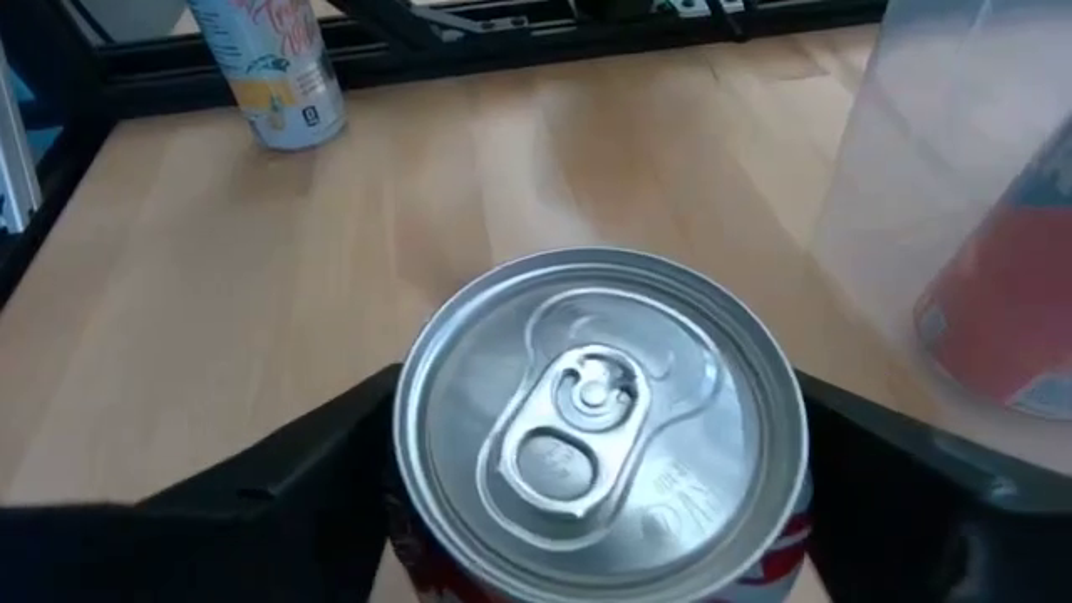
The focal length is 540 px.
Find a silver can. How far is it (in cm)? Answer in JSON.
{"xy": [600, 426], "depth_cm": 7.8}
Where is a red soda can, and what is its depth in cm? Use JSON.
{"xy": [995, 302], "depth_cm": 17.4}
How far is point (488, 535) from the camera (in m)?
0.071
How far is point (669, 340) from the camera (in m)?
0.087
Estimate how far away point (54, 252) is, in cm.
28.0
